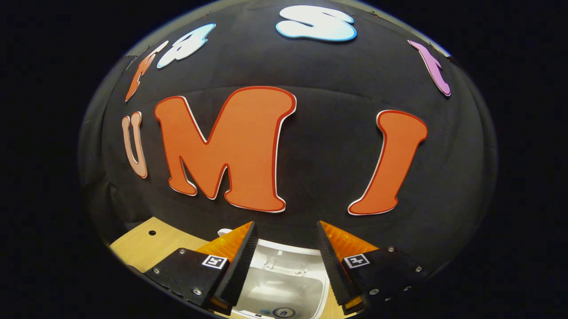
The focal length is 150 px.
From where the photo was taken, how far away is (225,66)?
0.645 feet

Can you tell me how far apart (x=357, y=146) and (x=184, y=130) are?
350 mm

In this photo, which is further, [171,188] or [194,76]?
[171,188]

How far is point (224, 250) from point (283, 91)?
0.820ft

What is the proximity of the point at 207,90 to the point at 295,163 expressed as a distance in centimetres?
24.0

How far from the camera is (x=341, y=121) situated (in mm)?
223

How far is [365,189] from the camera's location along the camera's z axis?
0.885 ft

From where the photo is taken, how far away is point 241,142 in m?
0.246

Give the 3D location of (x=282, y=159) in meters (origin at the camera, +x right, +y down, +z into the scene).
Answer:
(-0.006, -0.007, 0.259)

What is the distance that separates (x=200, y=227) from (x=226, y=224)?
142mm

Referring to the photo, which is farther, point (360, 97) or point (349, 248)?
point (360, 97)

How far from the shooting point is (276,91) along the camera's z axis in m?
0.209

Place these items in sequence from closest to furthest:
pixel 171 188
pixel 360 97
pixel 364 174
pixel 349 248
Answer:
pixel 349 248
pixel 360 97
pixel 364 174
pixel 171 188

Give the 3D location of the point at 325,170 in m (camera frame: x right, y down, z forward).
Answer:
(0.075, 0.015, 0.261)

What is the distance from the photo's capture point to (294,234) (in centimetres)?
34.7

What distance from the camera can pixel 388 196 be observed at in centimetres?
26.9

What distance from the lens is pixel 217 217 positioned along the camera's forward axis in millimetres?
351
